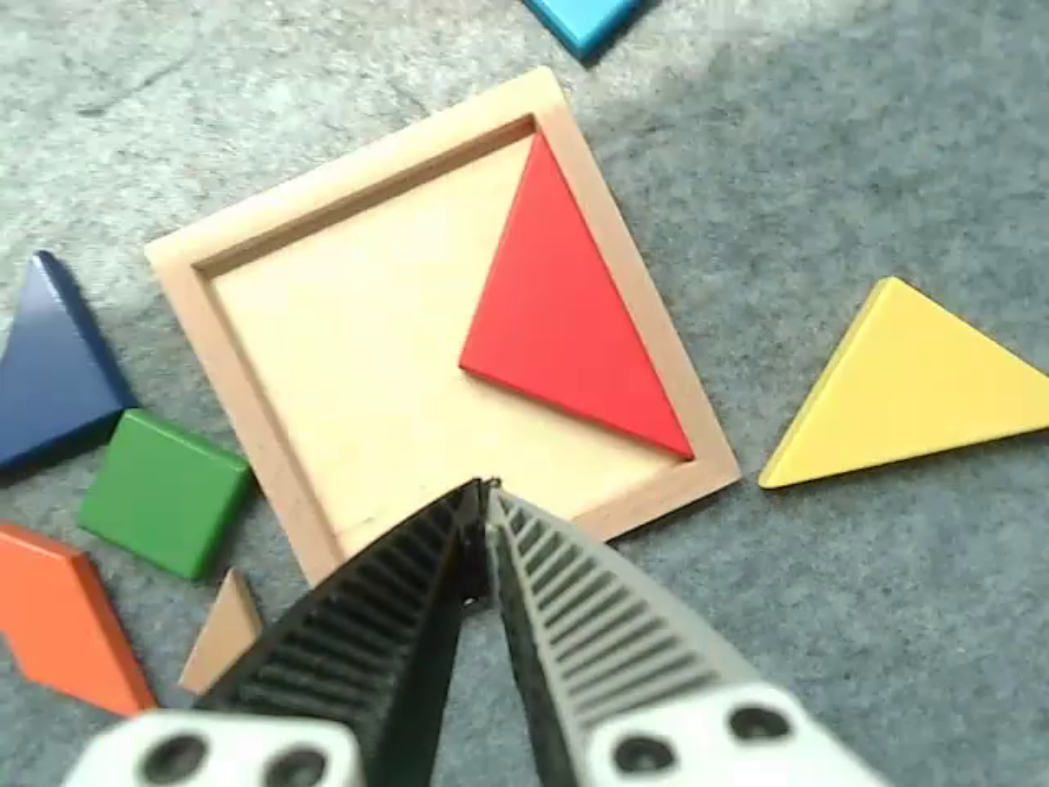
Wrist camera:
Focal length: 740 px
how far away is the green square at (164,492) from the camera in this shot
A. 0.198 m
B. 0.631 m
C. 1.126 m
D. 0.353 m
A. 0.198 m
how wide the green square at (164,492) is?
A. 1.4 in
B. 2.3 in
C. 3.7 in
A. 1.4 in
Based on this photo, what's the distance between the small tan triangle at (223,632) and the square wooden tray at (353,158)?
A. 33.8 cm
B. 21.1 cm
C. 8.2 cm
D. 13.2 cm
D. 13.2 cm
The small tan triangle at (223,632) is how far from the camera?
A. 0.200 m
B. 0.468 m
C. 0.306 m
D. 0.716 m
A. 0.200 m
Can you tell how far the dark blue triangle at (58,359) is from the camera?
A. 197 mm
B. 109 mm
A. 197 mm
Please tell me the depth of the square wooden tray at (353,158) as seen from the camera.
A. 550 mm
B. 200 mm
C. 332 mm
B. 200 mm
